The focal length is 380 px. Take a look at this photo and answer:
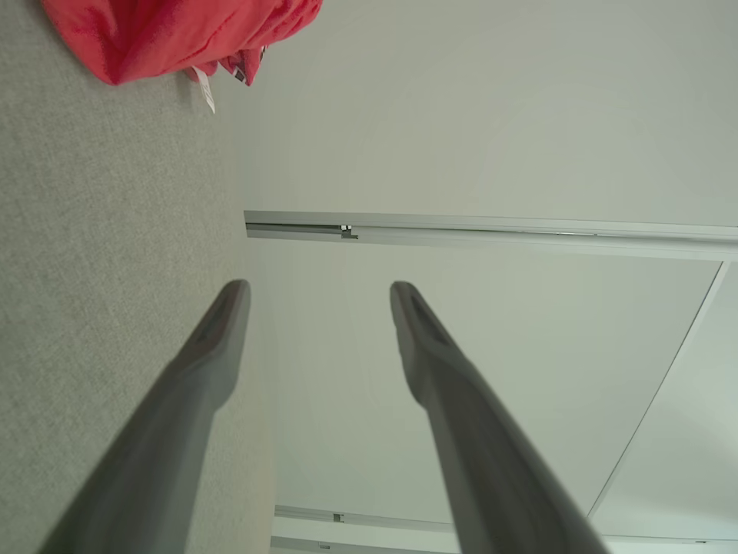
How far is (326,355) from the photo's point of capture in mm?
945

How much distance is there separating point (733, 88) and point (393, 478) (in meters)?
1.220

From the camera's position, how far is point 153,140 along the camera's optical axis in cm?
21.9

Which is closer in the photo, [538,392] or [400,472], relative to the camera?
[538,392]

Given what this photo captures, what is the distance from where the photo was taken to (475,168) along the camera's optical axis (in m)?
0.721

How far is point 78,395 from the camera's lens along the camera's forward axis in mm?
168

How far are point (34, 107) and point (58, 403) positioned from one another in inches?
5.11

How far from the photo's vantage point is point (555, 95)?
0.662 meters

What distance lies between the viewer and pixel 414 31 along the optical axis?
23.79 inches

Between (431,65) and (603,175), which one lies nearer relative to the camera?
(431,65)

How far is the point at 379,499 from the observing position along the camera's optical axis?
1.249 metres

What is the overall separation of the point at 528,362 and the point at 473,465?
98.2 centimetres

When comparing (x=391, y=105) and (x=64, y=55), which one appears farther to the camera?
(x=391, y=105)

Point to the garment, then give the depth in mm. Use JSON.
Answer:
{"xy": [169, 35], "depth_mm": 155}

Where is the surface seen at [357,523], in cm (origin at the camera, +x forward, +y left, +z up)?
(130.5, 4.2, -84.8)

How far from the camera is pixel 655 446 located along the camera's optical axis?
1.118m

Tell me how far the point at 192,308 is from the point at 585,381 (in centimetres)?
100.1

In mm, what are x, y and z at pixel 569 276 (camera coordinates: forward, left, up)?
(840, -422, 1)
